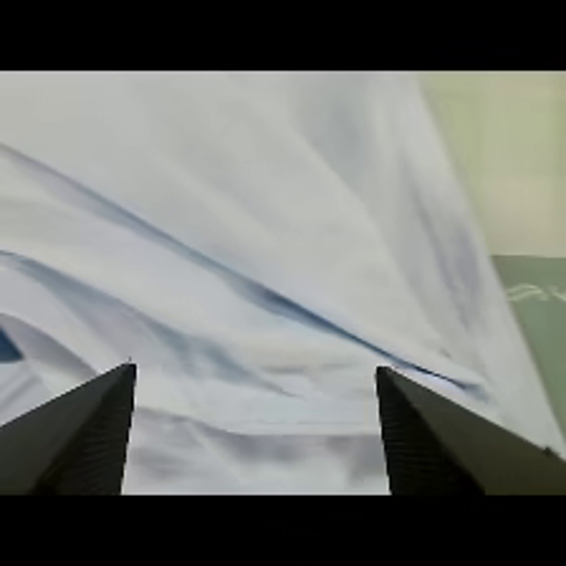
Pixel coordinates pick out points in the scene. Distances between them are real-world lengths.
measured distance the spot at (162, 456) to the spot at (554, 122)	0.256 m
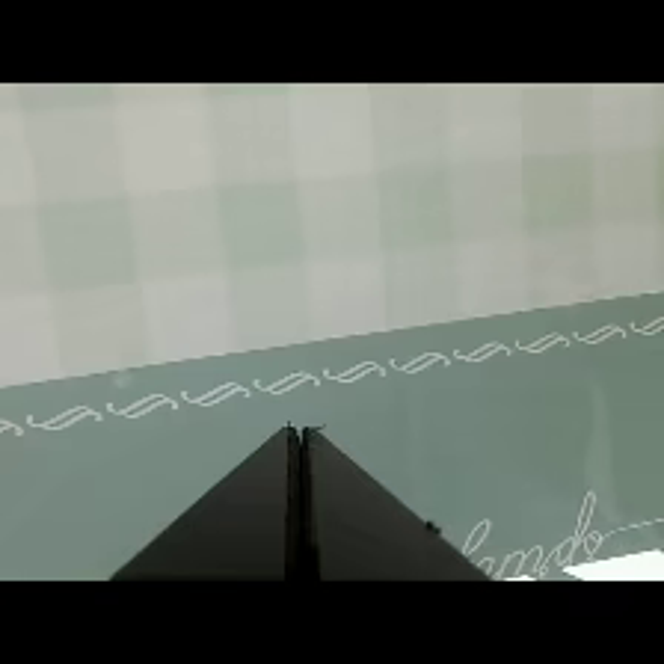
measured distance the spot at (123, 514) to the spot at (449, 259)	0.199 m
